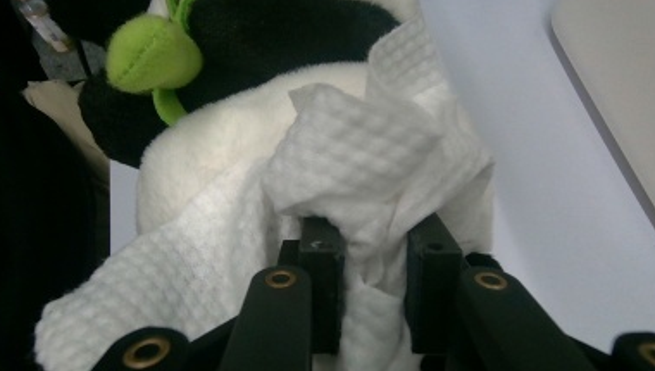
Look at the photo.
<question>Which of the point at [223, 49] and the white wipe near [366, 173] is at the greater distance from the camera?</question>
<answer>point at [223, 49]</answer>
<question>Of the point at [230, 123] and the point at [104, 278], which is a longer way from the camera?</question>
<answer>point at [230, 123]</answer>
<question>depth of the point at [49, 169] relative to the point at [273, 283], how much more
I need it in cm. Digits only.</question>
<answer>22.9</answer>
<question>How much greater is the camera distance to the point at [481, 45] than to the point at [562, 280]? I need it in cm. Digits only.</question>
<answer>6.8</answer>
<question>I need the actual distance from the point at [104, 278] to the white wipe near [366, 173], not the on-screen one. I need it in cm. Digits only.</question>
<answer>7.1</answer>
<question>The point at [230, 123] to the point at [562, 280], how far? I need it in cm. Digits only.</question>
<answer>19.4</answer>
